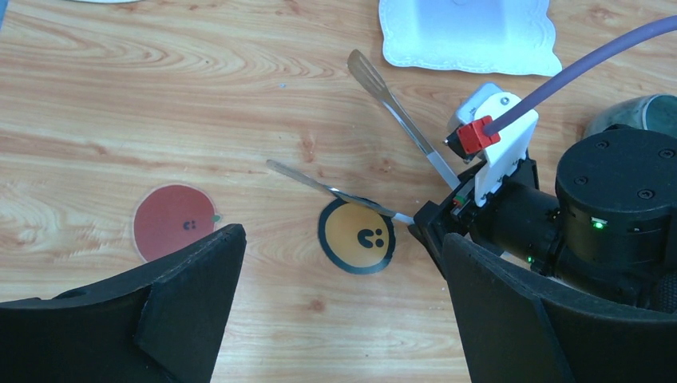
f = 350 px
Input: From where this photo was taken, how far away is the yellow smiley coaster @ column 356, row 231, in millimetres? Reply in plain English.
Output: The distance between the lens and the yellow smiley coaster @ column 356, row 231 is 381 millimetres.
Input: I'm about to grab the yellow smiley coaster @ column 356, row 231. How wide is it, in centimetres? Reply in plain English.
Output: The physical width of the yellow smiley coaster @ column 356, row 231 comes out to 8.7 centimetres.
